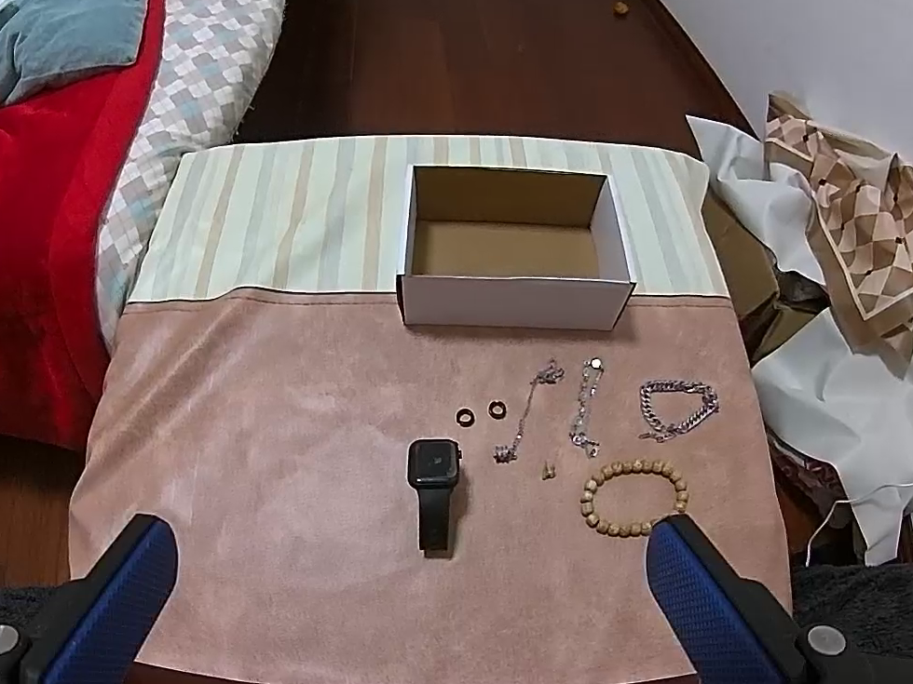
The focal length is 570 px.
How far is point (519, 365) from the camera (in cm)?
45.8
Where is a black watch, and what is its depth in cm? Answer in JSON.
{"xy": [435, 493], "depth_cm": 36.5}
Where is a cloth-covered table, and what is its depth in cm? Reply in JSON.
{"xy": [265, 465], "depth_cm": 42.2}
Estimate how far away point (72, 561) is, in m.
0.380
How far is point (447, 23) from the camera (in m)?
1.512
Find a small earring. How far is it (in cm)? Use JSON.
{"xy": [547, 470], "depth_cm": 41.3}
